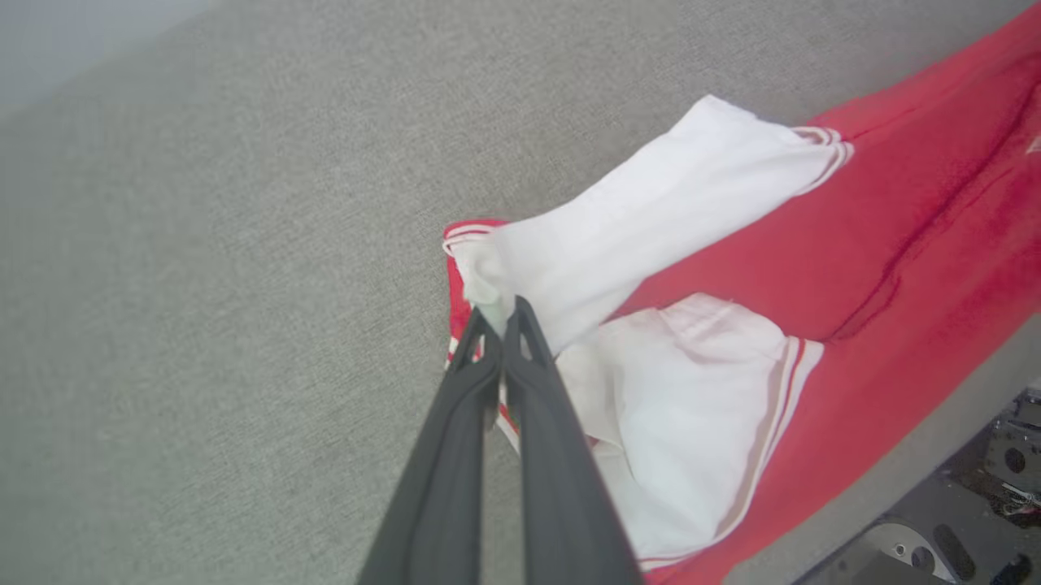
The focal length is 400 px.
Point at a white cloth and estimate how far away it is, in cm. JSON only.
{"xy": [685, 376], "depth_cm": 17.6}
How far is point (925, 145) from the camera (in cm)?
22.7
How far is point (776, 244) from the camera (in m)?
0.213
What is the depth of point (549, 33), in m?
0.249
